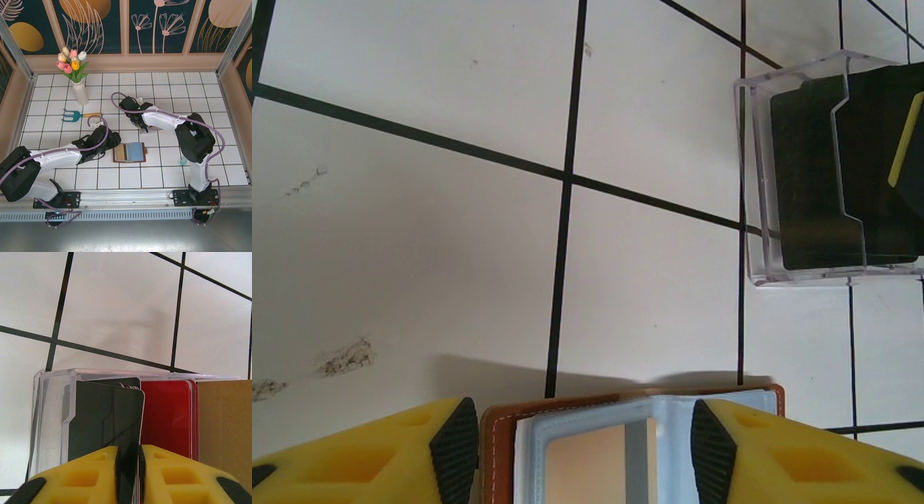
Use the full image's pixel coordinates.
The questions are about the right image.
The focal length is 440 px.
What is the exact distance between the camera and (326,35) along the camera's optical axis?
128 mm

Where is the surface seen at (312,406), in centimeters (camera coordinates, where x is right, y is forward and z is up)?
(-7.4, 11.4, -4.1)

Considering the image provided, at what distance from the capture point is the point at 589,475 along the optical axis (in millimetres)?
148

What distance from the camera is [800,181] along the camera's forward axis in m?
0.21

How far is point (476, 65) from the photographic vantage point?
15.2 cm

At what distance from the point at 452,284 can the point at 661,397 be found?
91 millimetres

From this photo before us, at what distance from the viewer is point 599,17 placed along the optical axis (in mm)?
185

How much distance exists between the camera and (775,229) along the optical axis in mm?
223

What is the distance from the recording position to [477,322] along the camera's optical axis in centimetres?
14.1

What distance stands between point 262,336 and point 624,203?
0.13 metres

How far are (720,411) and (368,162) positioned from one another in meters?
0.12

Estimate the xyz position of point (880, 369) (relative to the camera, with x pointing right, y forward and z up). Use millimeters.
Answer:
(182, 275, -74)

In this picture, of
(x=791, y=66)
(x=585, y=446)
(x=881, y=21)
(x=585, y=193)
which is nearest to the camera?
(x=585, y=446)

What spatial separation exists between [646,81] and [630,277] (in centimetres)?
8.8

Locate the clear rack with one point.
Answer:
[831, 172]

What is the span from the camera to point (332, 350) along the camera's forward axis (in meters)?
0.12

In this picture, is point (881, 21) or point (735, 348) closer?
point (735, 348)

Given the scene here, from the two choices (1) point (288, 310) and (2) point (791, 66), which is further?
(2) point (791, 66)
